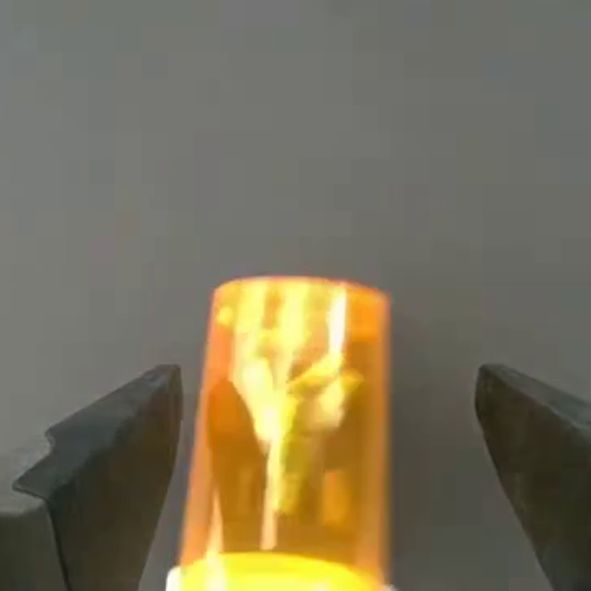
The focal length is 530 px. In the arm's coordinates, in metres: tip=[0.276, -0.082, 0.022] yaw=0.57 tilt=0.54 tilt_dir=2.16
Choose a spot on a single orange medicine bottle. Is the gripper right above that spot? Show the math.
Single orange medicine bottle: pixel (284, 430)
Where the gripper would land: (326, 393)
Error right in the picture ≈ -0.009 m
Error up in the picture ≈ -0.006 m
Picture right, in the arm's axes = (cos(yaw), sin(yaw)) = (cos(0.57), sin(0.57)) = (0.842, 0.540)
Picture up, in the arm's axes = (-sin(yaw), cos(yaw)) = (-0.540, 0.842)
Move = error right × picture right + error up × picture up = -0.009 × (0.842, 0.540) + (-0.006) × (-0.540, 0.842) = (-0.004, -0.010) m
Goal = tip + move = (0.276, -0.082) + (-0.004, -0.010) = (0.272, -0.092) m
Distance to move = √((-0.004)² + (-0.010)²) = 0.011 m
Lined up (within 0.02 m)? 0.011 < 0.02, so yes
